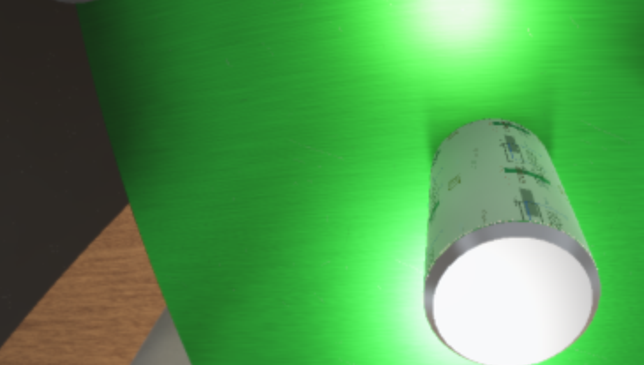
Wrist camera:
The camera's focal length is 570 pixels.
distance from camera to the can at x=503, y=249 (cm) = 18.1
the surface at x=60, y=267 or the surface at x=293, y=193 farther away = surface at x=60, y=267
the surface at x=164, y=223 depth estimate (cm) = 35.3
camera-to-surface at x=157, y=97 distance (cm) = 31.8
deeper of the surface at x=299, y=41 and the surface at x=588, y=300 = surface at x=299, y=41
